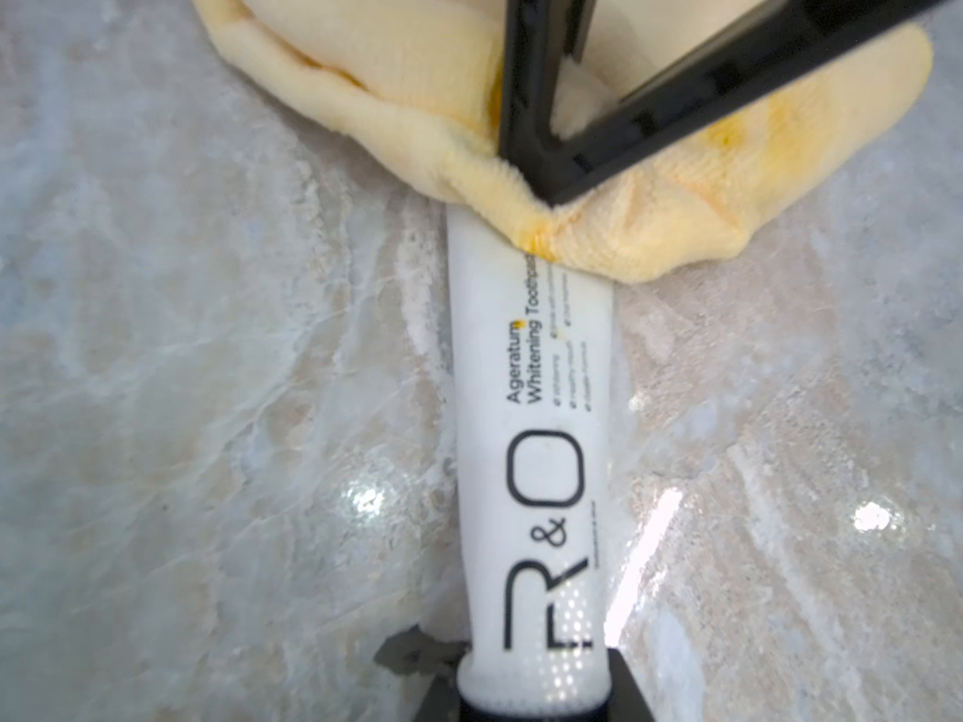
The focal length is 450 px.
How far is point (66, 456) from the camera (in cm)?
9.3
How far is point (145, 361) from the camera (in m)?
0.099
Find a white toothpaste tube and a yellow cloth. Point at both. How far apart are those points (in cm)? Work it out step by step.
White toothpaste tube: pixel (531, 309), depth ≈ 9.8 cm
Yellow cloth: pixel (388, 68), depth ≈ 9.9 cm
Offset in the image plane ≈ 5.9 cm
Depth offset = 9.9 − 9.8 = 0.1 cm
Straight-line distance = √(offset in the image plane² + depth offset²) = √(5.9² + 0.1²) = 5.9 cm
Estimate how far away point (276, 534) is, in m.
0.097
